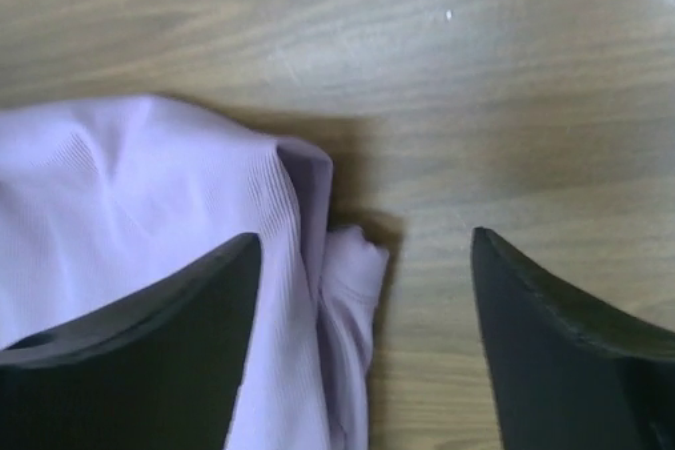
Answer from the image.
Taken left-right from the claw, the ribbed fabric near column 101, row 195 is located 13.1 cm to the left.
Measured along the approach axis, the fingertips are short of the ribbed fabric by 7.6 cm.
